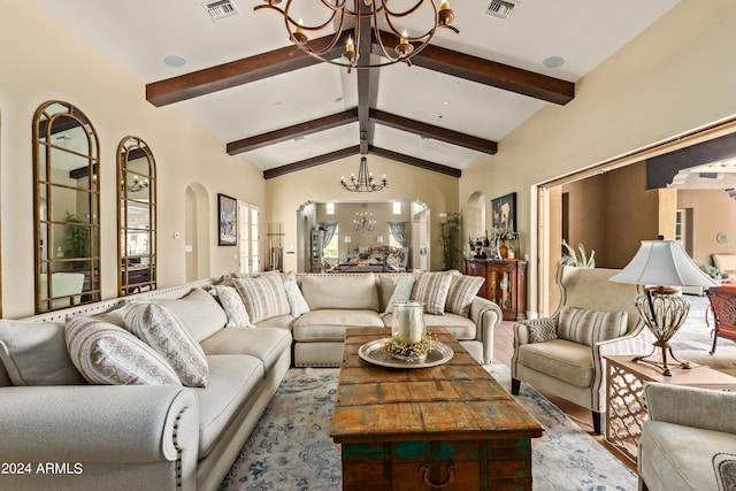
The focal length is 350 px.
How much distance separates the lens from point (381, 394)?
5.10ft

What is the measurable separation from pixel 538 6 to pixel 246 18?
253 centimetres

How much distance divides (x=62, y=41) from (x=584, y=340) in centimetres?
465

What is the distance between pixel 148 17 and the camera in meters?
2.86

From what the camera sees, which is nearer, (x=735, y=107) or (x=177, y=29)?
(x=735, y=107)

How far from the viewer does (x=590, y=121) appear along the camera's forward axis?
3732mm

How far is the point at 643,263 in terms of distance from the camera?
198 cm

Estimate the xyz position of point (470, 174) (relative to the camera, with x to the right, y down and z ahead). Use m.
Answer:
(2.37, -1.64, 8.04)

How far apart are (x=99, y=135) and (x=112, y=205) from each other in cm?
64

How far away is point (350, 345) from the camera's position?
92.3 inches

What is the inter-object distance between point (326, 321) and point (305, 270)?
336 inches

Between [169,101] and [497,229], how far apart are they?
540 cm

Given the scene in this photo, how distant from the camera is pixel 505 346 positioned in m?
4.09

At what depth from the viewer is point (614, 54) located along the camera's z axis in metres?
3.34

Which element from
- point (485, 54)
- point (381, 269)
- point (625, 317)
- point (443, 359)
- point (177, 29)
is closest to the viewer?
point (443, 359)

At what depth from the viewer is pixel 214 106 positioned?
477 centimetres

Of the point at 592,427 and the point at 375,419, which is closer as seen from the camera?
the point at 375,419

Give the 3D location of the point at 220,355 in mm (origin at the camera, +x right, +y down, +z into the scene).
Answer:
(-985, 736, 2324)

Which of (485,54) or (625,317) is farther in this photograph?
(485,54)

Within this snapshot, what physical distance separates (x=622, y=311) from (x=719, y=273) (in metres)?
6.22

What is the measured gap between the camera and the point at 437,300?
3.59 meters

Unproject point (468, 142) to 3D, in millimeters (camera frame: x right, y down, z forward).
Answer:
(1852, -1905, 6418)

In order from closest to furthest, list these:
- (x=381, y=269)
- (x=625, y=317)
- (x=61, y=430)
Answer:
(x=61, y=430)
(x=625, y=317)
(x=381, y=269)
